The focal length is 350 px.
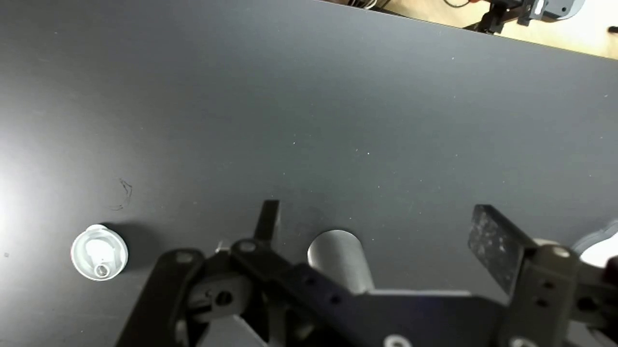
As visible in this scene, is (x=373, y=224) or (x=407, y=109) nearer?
(x=407, y=109)

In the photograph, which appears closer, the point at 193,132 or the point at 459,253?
the point at 193,132

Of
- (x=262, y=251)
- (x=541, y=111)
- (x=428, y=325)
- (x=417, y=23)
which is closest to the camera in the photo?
(x=428, y=325)

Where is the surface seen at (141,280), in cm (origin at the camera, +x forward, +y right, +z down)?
(61.6, -29.3, 18.4)

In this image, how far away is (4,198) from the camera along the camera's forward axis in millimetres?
572

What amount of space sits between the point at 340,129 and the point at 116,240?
409mm

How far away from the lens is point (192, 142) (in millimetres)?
558

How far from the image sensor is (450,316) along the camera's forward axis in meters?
0.088

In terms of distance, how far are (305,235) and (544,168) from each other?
16.38 inches

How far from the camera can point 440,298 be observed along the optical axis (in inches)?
3.76

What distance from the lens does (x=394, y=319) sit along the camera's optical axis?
0.257 ft

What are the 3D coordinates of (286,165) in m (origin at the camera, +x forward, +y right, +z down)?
(0.573, -0.040, -0.015)

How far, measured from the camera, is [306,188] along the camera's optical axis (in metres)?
0.584

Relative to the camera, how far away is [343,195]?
59.0 centimetres

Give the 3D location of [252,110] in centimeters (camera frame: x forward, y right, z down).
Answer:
(54.9, -8.9, -10.0)

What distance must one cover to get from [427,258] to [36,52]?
27.49 inches

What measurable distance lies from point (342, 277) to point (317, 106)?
258 millimetres

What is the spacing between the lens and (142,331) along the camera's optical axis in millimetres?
79

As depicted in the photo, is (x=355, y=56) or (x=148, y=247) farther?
(x=148, y=247)

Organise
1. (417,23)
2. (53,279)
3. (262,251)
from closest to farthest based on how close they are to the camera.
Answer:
(262,251)
(417,23)
(53,279)

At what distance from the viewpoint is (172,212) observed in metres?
0.587

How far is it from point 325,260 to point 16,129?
1.692ft

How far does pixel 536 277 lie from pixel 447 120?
0.509 metres
